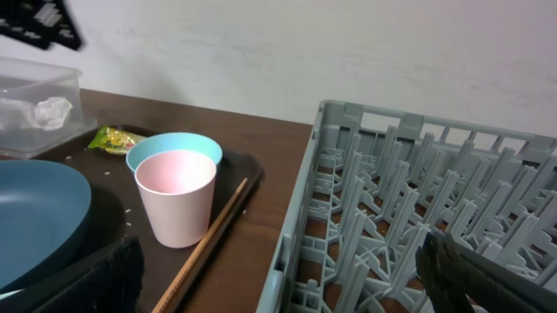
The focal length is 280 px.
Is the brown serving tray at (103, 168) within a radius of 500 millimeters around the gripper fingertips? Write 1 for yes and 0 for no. 1
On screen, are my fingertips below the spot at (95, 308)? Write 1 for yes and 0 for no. 0
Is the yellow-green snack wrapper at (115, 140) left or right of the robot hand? Left
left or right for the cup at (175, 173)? Left
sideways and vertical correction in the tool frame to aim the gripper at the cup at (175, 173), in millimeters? 109 millimeters to the left, 73 millimeters down
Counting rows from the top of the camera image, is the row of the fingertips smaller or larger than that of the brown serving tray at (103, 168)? Larger
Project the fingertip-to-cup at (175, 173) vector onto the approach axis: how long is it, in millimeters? Approx. 195 millimeters
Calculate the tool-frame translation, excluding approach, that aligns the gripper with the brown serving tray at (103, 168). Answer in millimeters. 250 millimeters to the left, 113 millimeters down
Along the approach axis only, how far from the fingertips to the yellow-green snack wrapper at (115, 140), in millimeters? Approx. 344 millimeters
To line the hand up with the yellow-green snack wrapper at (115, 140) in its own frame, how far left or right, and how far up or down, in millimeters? 259 millimeters to the left, 93 millimeters down
